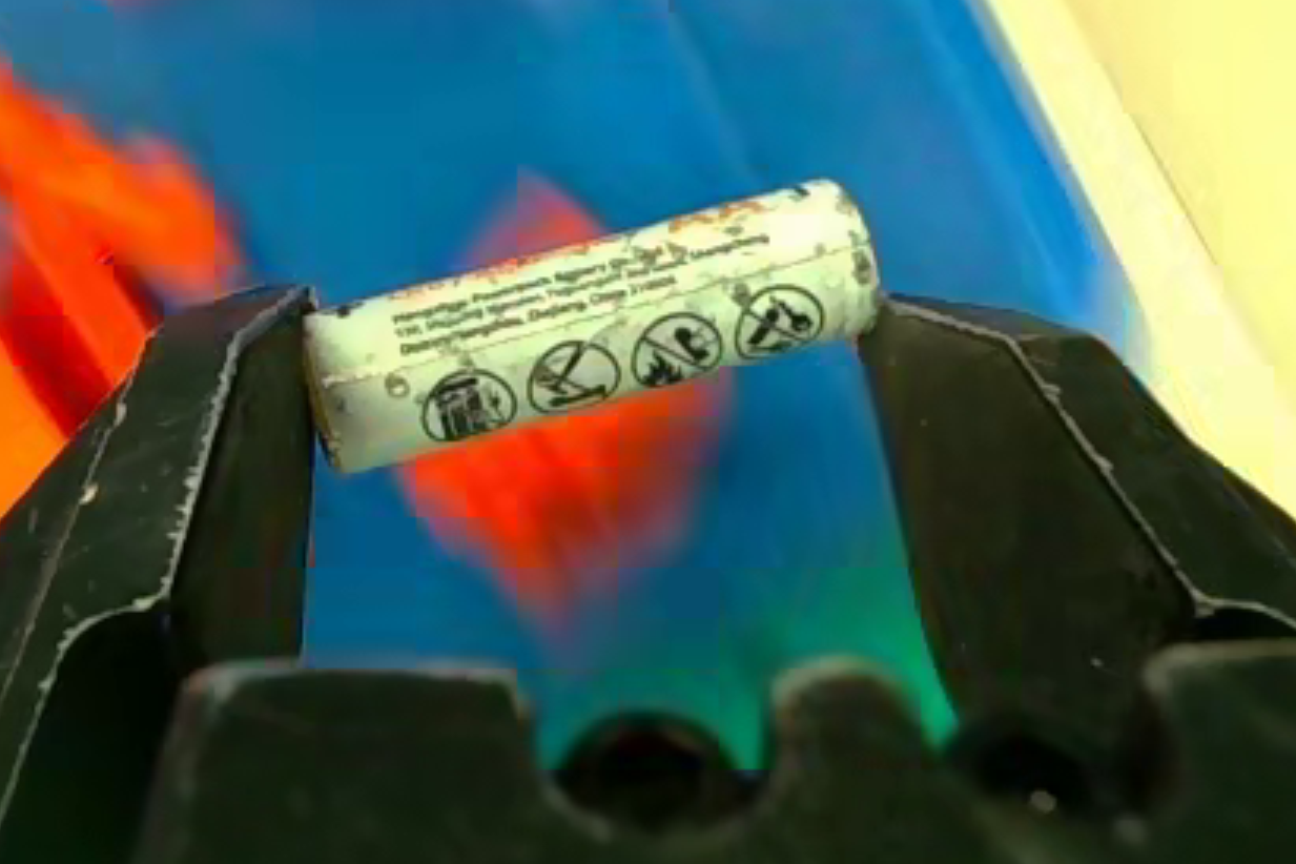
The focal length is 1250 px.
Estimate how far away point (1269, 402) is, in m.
0.219
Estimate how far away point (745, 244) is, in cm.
10.2
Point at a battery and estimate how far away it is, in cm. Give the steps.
Pixel: (752, 282)
Opposite edges: (314, 398), (872, 250)
Apparent size = √((872 - 314)² + (398 - 250)²) = 577 px
Actual size ≈ 4.7 cm
Distance = focal length × actual size / apparent size = 1250 × 4.7 / 577 = 10.2 cm
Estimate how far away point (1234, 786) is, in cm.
5.6
